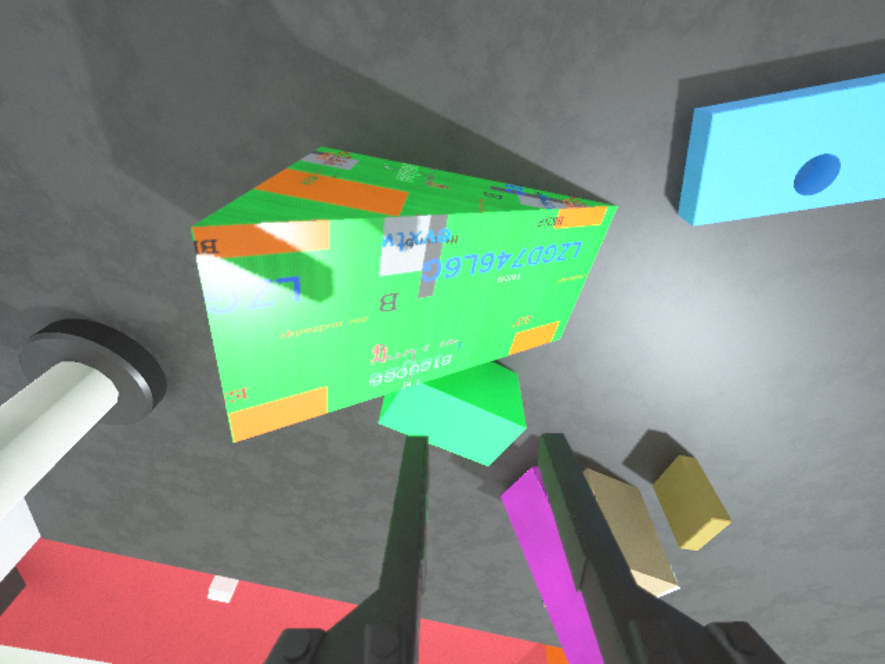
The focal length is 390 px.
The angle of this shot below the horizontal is 55 deg.
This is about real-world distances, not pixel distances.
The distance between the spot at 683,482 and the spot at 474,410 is 0.204 metres.
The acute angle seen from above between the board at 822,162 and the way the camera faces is 76 deg.
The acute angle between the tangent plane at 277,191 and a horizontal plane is 90 deg.
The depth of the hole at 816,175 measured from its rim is 0.015 metres.
